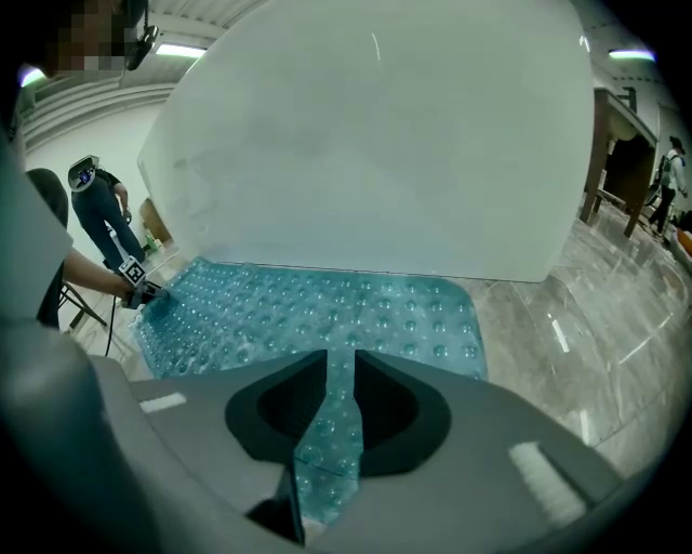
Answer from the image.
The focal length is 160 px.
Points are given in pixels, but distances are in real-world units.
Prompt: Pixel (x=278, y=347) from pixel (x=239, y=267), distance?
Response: 380 mm

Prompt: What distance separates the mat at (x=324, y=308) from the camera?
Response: 328 mm

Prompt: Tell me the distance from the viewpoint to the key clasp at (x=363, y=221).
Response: This photo doesn't show any key clasp.

